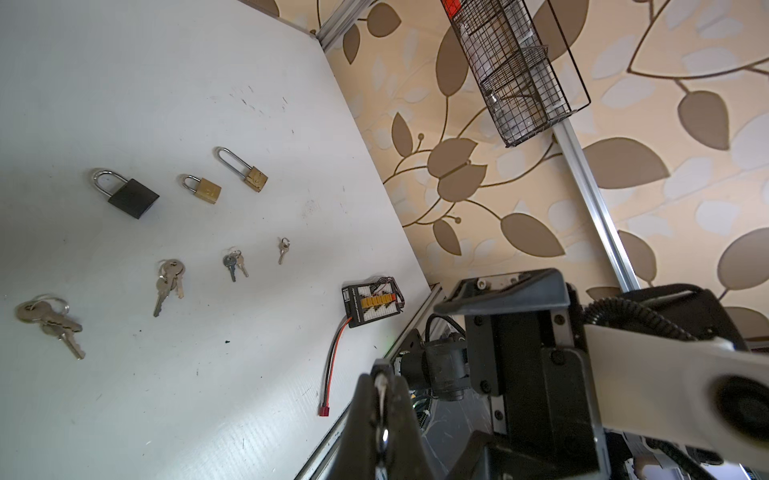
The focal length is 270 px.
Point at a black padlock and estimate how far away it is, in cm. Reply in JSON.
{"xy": [134, 197], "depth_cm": 28.1}
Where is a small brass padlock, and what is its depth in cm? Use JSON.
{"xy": [206, 192], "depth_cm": 34.2}
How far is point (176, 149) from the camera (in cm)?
34.0
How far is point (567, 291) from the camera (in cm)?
16.4
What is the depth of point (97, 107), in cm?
29.0
